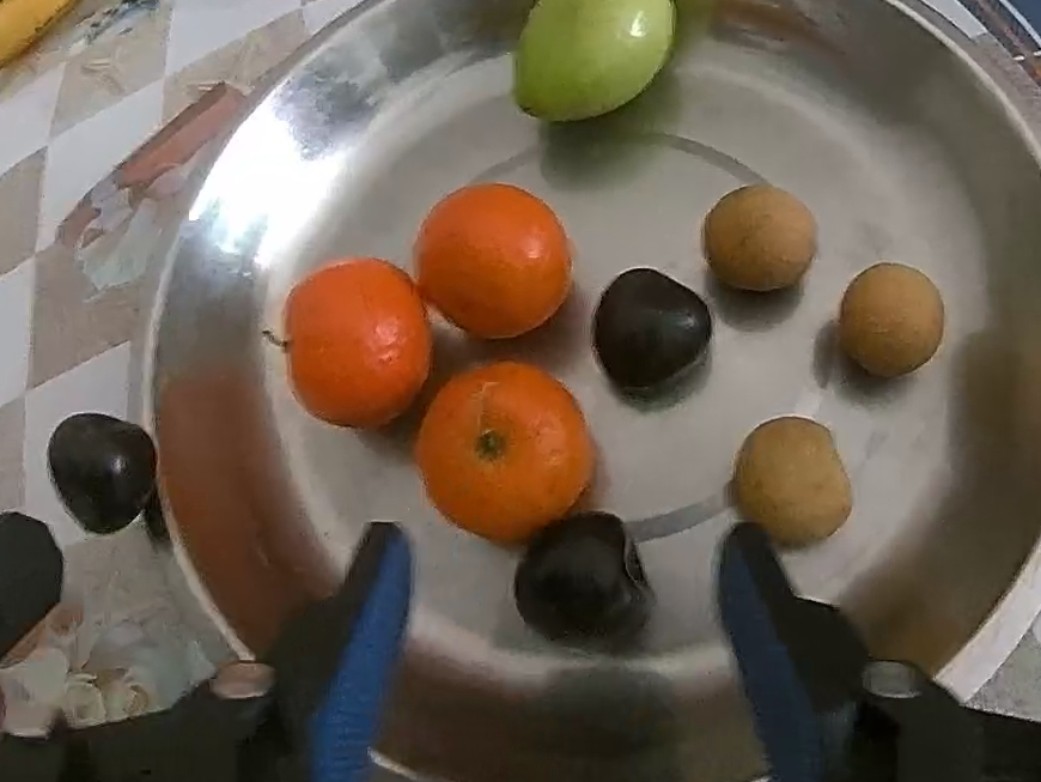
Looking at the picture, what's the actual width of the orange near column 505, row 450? About 3.6 cm
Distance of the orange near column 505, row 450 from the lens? About 14.3 cm
